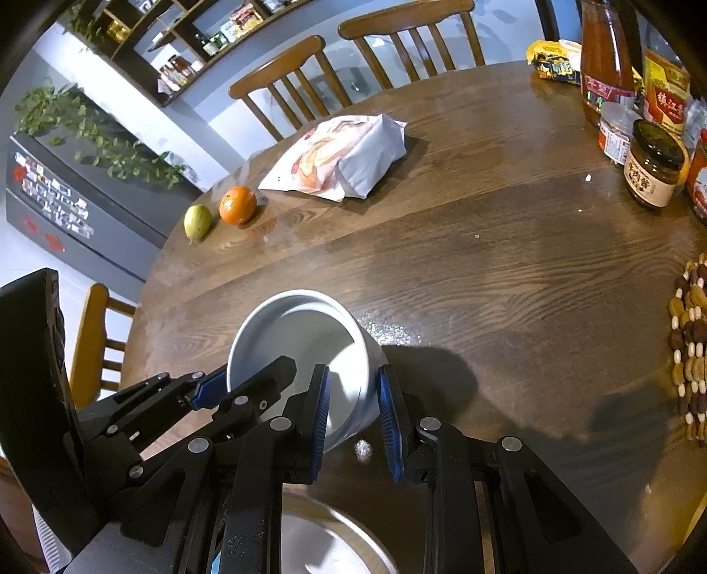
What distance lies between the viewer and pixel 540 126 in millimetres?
213

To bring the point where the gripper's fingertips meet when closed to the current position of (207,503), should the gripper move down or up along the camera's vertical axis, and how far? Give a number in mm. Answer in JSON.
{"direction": "down", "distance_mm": 17}

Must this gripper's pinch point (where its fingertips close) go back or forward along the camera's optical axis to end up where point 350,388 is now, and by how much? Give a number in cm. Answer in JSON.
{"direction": "forward", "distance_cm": 3.0}

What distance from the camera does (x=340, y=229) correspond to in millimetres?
282

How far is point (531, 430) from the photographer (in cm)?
13.3

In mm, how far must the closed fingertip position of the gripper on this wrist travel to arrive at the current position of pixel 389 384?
32

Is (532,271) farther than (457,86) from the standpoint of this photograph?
No

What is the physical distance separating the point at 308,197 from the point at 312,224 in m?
0.056

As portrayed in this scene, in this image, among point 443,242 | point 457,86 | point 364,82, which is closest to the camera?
point 443,242

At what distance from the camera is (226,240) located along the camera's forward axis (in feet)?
1.311

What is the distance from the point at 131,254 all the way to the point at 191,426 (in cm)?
130.6

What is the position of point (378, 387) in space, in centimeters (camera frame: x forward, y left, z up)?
(10.9, -1.1, -3.6)

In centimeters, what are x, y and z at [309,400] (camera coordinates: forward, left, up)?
(9.2, 1.5, -3.5)

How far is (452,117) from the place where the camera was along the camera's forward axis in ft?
0.919

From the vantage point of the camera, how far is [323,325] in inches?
6.21

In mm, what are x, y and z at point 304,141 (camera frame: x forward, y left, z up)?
(381, 76, 259)

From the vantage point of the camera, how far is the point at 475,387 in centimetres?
16.3

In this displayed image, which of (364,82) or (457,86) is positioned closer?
(457,86)

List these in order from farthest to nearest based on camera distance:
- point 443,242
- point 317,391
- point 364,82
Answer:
1. point 364,82
2. point 443,242
3. point 317,391

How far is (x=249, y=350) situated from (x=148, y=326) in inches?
18.80

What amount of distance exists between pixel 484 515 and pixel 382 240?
0.772 feet

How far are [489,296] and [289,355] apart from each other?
0.146 metres

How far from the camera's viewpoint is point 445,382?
0.175 meters

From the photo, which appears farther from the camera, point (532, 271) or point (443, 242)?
point (443, 242)

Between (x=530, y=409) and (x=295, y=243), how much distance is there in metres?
0.283

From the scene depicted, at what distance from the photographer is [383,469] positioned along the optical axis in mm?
167

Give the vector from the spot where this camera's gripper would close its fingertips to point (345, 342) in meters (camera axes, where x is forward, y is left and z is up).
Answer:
(0.038, 0.005, 0.011)
